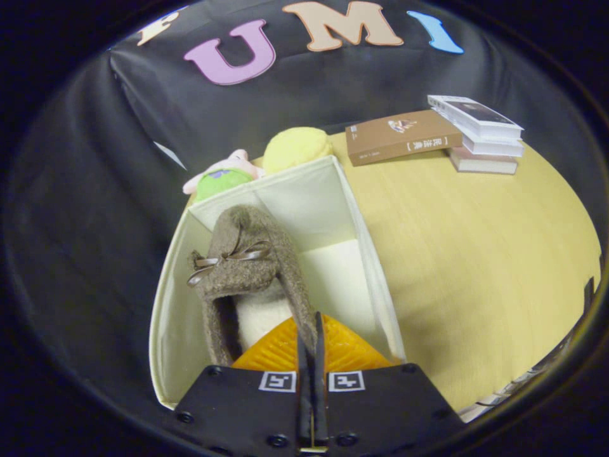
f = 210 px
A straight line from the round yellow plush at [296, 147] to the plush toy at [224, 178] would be 0.167 m long.
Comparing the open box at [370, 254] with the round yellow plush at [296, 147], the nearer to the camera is the open box.
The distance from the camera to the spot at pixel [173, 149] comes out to 0.690 m.
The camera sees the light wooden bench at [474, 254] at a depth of 0.240 m.
